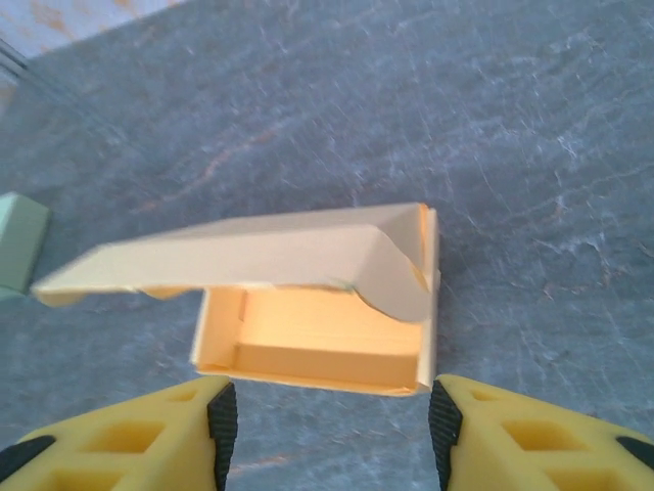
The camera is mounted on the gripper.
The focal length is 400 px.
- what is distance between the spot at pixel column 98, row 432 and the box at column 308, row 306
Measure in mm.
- 223 millimetres
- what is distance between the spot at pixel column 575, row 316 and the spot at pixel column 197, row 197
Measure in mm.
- 316 millimetres
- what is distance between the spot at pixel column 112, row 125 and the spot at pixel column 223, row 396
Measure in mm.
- 499 millimetres
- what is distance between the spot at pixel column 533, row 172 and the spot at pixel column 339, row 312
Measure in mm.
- 159 millimetres
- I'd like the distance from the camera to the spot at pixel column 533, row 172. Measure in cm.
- 26.1 centimetres
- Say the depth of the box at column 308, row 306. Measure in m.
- 0.288 metres
